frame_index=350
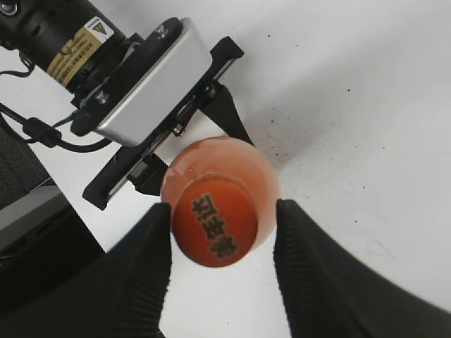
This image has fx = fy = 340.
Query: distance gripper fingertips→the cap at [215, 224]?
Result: 8 mm.
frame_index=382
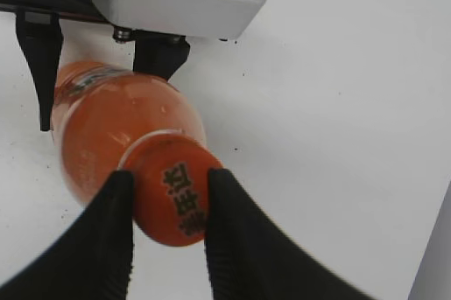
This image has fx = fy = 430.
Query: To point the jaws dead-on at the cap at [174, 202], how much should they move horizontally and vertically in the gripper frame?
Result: Right 1 mm, up 4 mm.
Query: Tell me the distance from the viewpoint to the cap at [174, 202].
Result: 117 mm.
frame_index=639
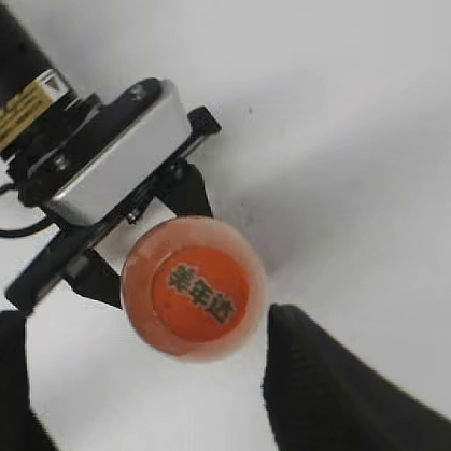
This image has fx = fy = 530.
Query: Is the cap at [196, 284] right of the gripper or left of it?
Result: Right.
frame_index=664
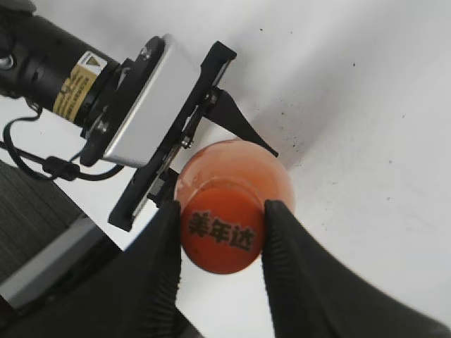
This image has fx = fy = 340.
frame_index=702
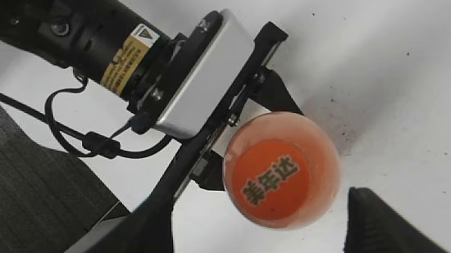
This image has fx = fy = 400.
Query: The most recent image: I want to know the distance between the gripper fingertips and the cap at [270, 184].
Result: 27 mm.
